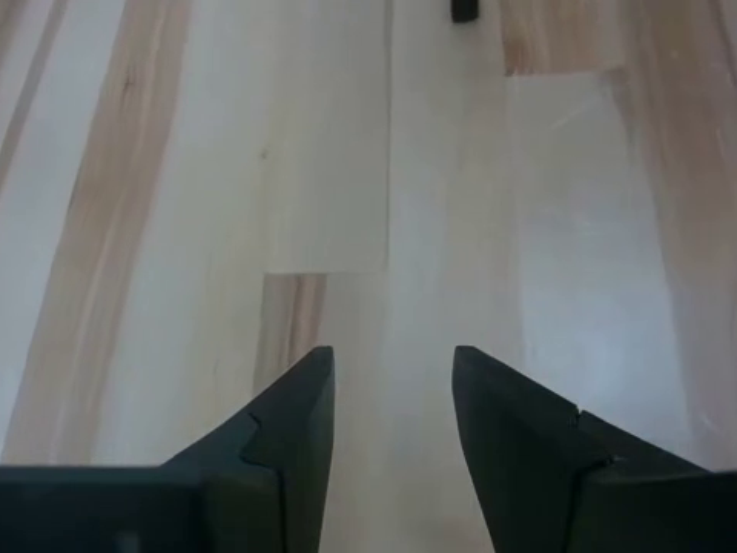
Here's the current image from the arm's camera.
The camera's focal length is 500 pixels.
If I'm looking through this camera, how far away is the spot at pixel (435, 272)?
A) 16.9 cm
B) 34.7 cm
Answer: A) 16.9 cm
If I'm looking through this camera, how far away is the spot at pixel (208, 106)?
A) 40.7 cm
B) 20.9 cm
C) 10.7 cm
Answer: B) 20.9 cm
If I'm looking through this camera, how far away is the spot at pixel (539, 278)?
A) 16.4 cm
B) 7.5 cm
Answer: A) 16.4 cm
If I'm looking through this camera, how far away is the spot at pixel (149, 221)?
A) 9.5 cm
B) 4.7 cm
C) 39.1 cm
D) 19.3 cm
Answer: D) 19.3 cm
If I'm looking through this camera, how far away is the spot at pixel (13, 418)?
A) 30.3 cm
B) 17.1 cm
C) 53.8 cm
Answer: B) 17.1 cm
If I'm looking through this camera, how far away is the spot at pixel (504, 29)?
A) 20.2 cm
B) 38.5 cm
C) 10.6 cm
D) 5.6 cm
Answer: A) 20.2 cm
